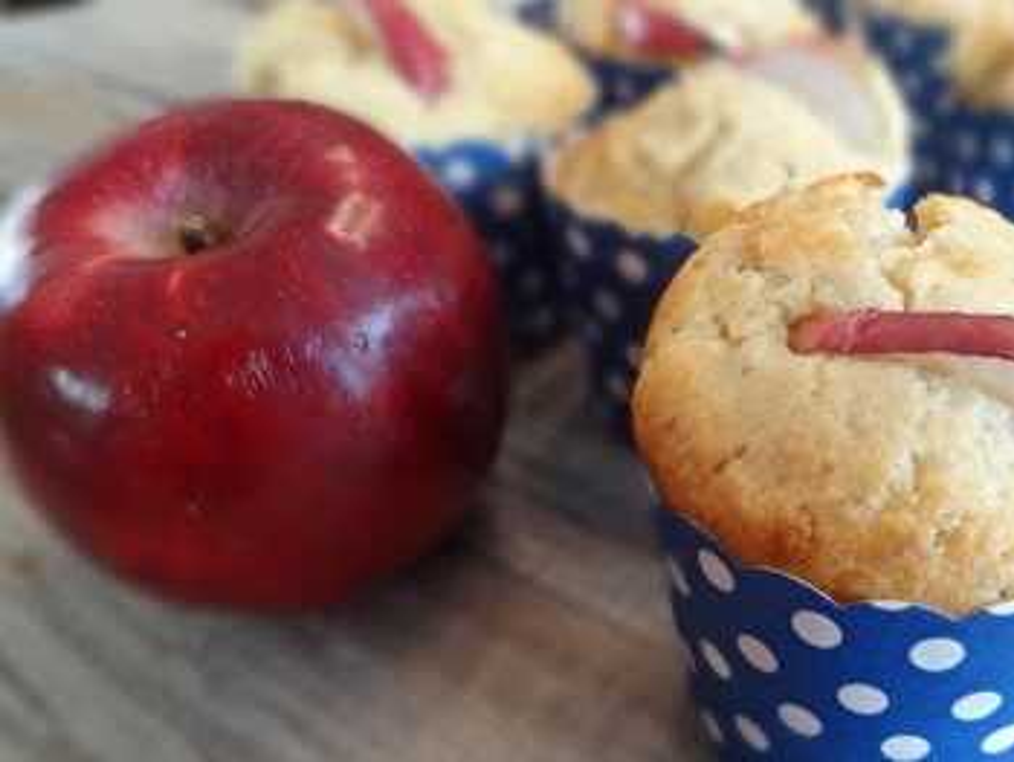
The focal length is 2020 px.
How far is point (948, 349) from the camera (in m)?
0.27
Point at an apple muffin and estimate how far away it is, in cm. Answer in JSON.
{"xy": [902, 421], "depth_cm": 27.0}
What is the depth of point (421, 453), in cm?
31.7
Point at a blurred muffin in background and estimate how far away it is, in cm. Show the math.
Position in the image: (705, 178)
Edge pixels: (566, 282), (867, 56)
Size in pixels = √((867 - 566)² + (282 - 56)²) = 376 px
Actual size ≈ 6.4 cm
Depth = focal length × actual size / size in pixels = 2020 × 6.4 / 376 = 34.4 cm
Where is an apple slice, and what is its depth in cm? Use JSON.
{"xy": [1012, 363], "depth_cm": 27.1}
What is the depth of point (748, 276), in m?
0.29
